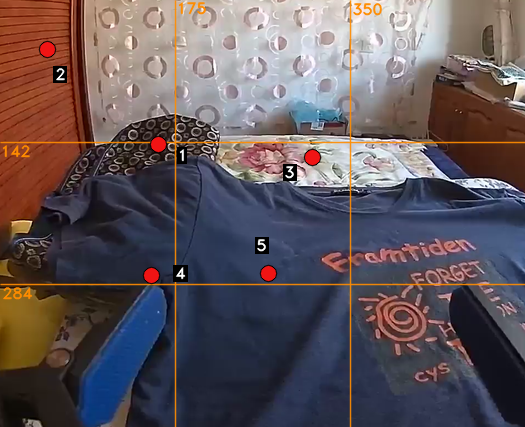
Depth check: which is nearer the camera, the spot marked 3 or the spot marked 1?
spot marked 1
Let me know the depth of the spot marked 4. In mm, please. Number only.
253
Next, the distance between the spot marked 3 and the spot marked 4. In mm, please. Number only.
1133
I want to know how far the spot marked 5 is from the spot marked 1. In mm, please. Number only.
231
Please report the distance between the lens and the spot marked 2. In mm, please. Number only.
852
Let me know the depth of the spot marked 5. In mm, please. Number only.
326
